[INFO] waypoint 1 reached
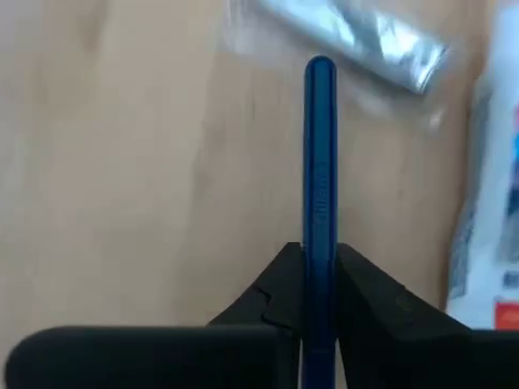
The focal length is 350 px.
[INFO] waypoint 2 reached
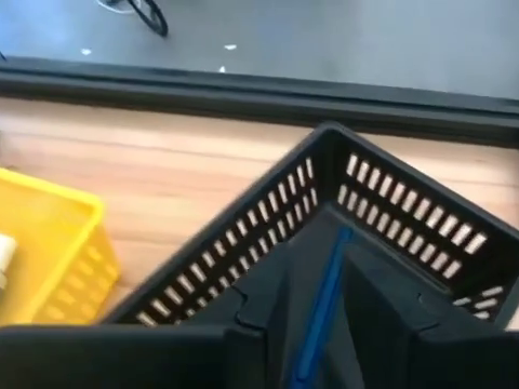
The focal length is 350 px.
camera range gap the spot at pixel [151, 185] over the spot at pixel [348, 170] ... 0.05 m
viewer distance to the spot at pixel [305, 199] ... 0.19 m
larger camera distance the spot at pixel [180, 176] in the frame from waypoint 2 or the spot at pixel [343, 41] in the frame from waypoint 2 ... The spot at pixel [343, 41] in the frame from waypoint 2
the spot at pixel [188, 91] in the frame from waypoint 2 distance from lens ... 0.26 m
